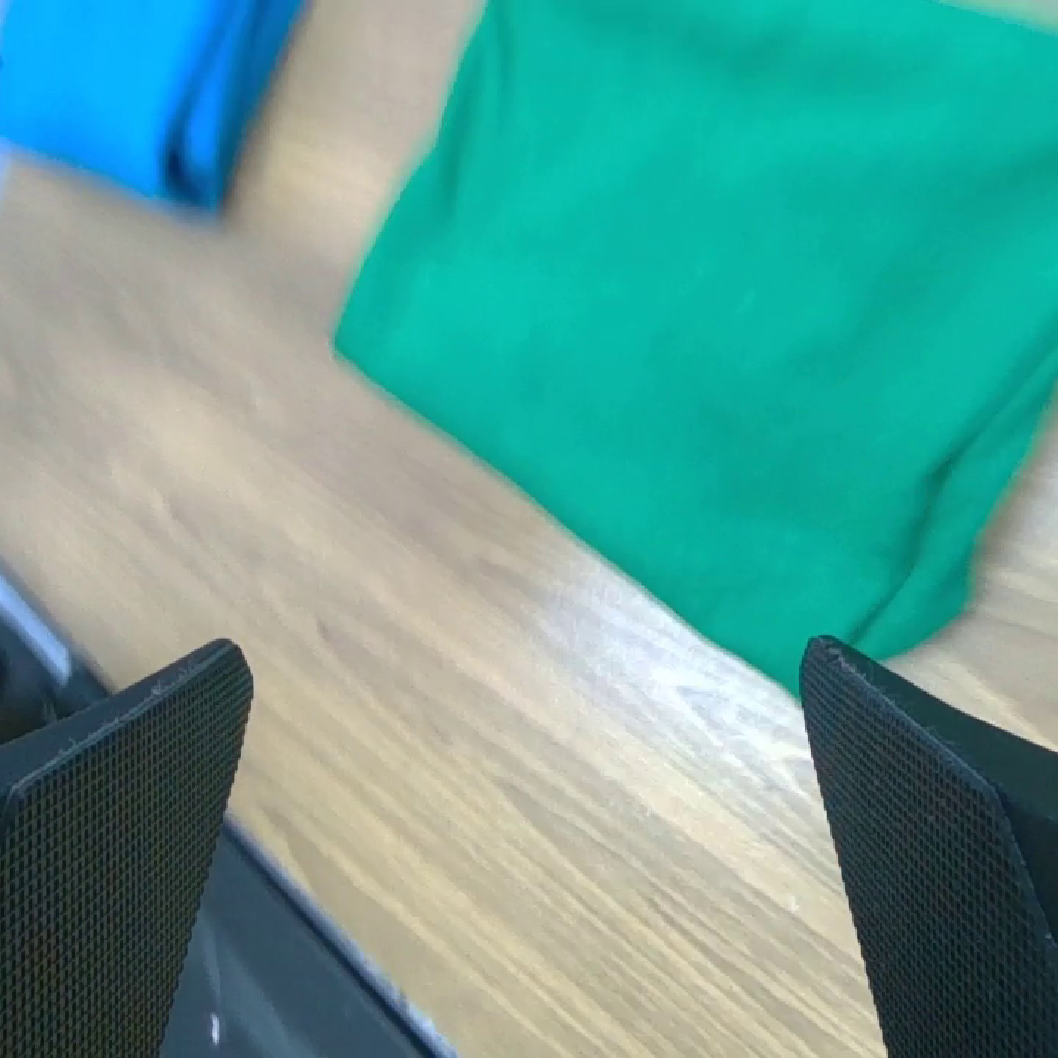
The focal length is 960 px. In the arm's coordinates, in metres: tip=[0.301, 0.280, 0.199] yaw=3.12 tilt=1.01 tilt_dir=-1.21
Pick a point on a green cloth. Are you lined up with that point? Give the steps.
Green cloth: at (778, 225)
Where the gripper would land, going straight down: (816, 619)
Offset right in the image ≈ -0.007 m
Offset up in the image ≈ 0.121 m
Image right, in the arm's axes = (cos(yaw), sin(yaw)) = (cos(3.12), sin(3.12)) = (-1.000, 0.022)
Image up, in the arm's axes = (-sin(yaw), cos(yaw)) = (-0.022, -1.000)
Move = offset right × image right + offset up × image up = -0.007 × (-1.000, 0.022) + 0.121 × (-0.022, -1.000) = (0.004, -0.121) m
Goal = tip + move = (0.301, 0.280) + (0.004, -0.121) = (0.305, 0.159) m
Distance to move = √(0.004² + (-0.121)²) = 0.121 m
Lined up (within 0.02 m)? 0.121 ≥ 0.02, so no
